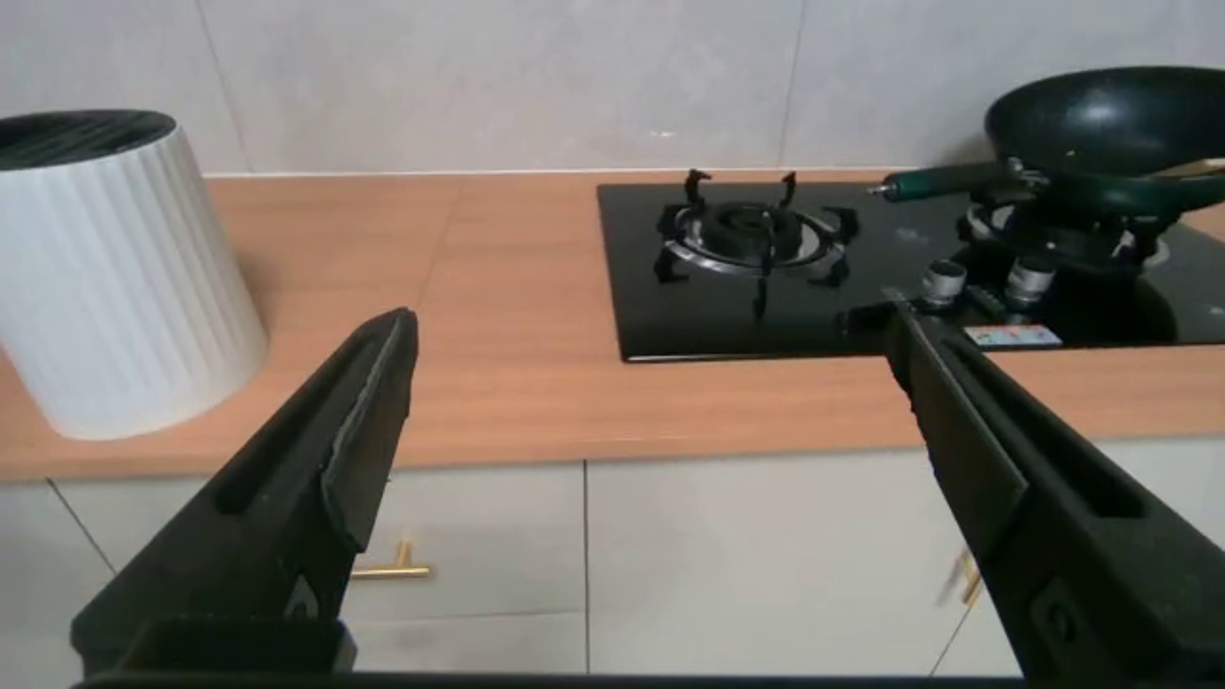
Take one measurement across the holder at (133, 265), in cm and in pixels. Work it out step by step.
Actual span ~ 23.2 cm
Endpoints: (133, 110), (133, 435)
Apparent span = 435 - 110 = 325 px
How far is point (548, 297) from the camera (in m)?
0.617
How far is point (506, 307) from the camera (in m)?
0.600
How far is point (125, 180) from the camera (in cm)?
38.4
